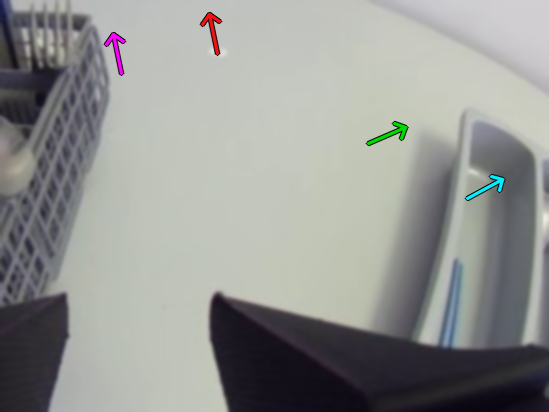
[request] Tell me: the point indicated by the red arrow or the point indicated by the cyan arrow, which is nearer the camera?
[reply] point indicated by the cyan arrow
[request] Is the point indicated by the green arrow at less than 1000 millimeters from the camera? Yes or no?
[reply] Yes.
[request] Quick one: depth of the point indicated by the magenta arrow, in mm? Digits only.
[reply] 459
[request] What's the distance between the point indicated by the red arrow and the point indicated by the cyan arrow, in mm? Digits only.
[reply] 382
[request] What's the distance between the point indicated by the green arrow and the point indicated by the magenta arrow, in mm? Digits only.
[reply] 334
